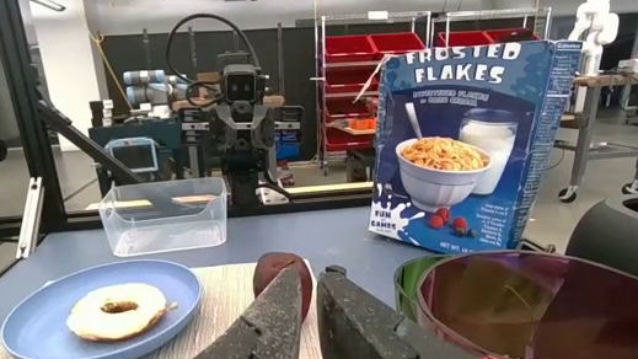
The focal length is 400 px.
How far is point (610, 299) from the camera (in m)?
0.160
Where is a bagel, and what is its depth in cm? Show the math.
Position in the image: (119, 310)
Edges: (66, 321), (167, 304)
Size in the image = √((167 − 66)² + (321 − 304)²) = 102 px
Actual size ≈ 9.9 cm
Depth = focal length × actual size ÷ size in the image = 400 × 9.9 ÷ 102 = 38.8 cm
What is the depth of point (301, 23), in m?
4.389
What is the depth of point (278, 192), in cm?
78.0
